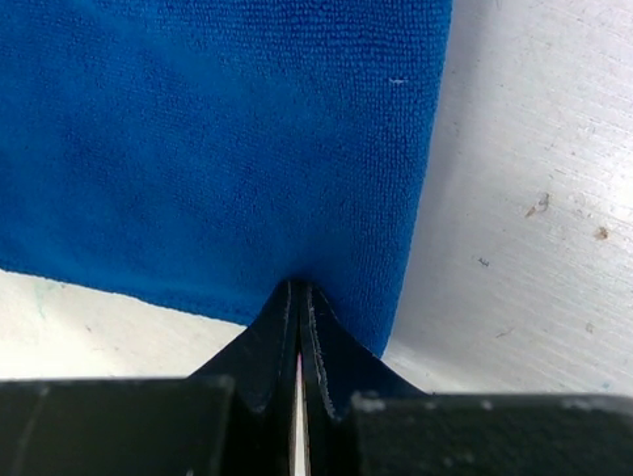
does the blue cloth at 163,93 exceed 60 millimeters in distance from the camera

yes

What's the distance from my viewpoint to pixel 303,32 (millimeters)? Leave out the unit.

108

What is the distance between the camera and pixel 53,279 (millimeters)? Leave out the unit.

180

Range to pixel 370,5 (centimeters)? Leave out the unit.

10.3

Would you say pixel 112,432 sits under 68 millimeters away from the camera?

yes

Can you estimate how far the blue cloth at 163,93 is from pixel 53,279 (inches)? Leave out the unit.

3.6

